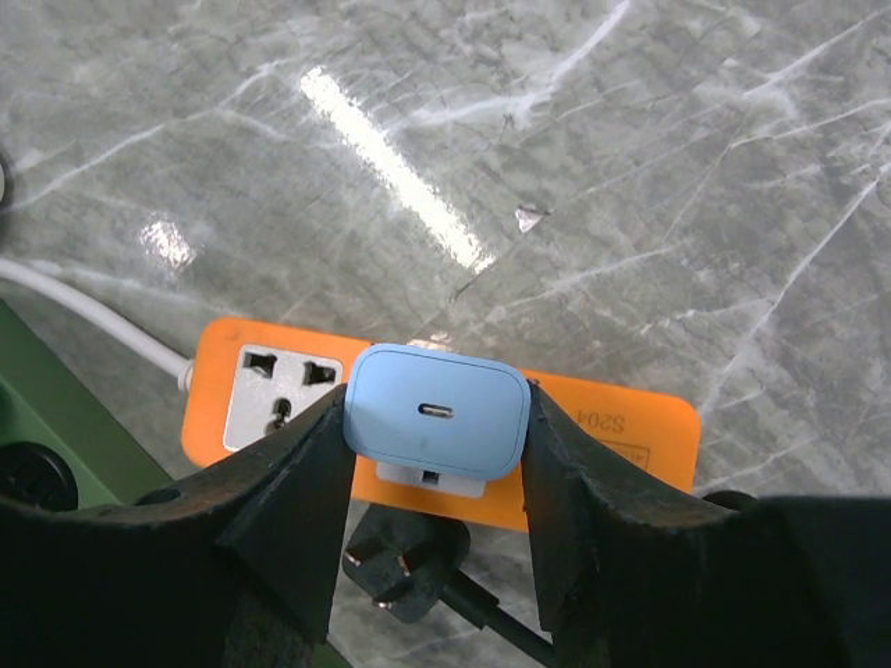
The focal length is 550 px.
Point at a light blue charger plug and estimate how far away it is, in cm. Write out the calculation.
Pixel: (435, 411)
Opposite edges: (426, 469), (447, 354)
Apparent size = sqrt((447 - 426)**2 + (469 - 354)**2) = 117 px
True size ~ 2.7 cm
Distance = focal length * true size / apparent size = 550 * 2.7 / 117 = 12.7 cm
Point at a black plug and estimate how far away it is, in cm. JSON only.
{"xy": [404, 555], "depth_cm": 16.8}
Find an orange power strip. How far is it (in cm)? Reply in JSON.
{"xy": [650, 427], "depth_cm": 16.9}
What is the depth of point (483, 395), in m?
0.127
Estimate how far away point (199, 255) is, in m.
0.204
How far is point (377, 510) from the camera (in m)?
0.181
